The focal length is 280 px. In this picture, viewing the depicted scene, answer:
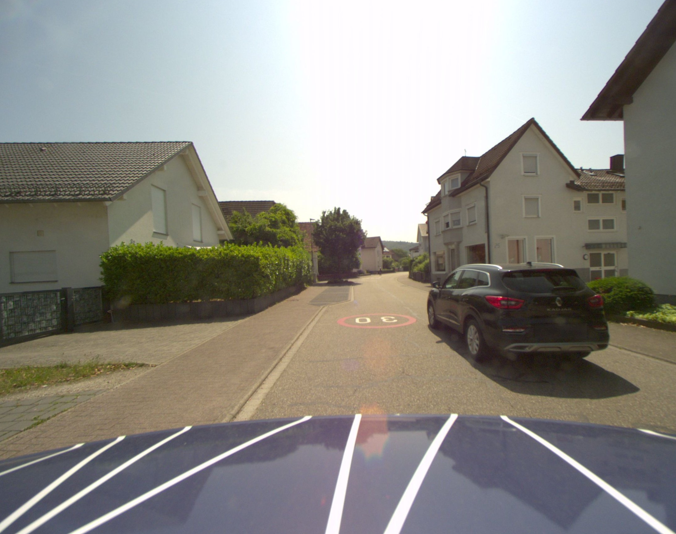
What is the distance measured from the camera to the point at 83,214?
1073 cm

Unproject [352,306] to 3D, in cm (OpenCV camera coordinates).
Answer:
(73, 182, 1299)

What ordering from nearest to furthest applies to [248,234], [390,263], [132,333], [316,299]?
[132,333], [316,299], [248,234], [390,263]

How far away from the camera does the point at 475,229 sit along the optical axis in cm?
1777

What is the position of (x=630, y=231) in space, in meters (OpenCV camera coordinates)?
(9.22, -1.10, 8.26)

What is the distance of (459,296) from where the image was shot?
18.7 ft

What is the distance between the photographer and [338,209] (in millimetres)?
31808

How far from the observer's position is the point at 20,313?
26.0 feet

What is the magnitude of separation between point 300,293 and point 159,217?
927 cm

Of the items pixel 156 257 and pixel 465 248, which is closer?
pixel 156 257

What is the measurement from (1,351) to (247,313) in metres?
5.94

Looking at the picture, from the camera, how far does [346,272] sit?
179 feet

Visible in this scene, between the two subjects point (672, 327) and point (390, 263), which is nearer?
point (672, 327)

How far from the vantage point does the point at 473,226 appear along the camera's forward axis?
18045 millimetres

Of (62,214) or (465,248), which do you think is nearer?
(62,214)

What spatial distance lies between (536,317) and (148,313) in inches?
467

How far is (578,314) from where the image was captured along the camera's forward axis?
9.38 ft

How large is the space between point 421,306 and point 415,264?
78.1 ft

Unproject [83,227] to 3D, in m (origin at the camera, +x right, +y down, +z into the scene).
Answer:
(-8.87, -1.37, 10.71)

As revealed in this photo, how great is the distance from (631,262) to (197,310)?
1457 centimetres

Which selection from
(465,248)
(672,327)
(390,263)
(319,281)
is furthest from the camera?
(390,263)

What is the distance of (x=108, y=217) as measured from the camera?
10861mm

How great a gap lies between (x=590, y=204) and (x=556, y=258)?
4.14 meters
